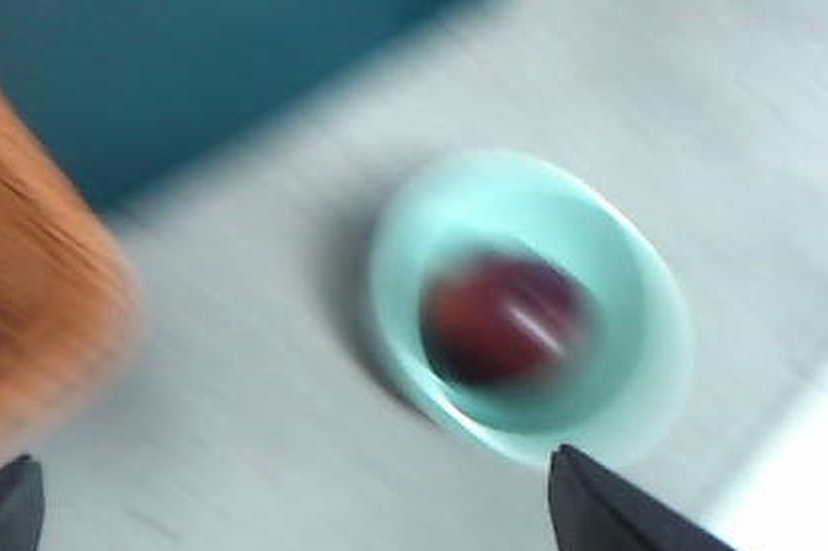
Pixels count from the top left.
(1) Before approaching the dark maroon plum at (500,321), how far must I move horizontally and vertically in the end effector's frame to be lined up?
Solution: Go 3.0 in to the right and 2.9 in down.
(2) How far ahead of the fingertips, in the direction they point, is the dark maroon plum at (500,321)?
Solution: I'd say 8.4 in.
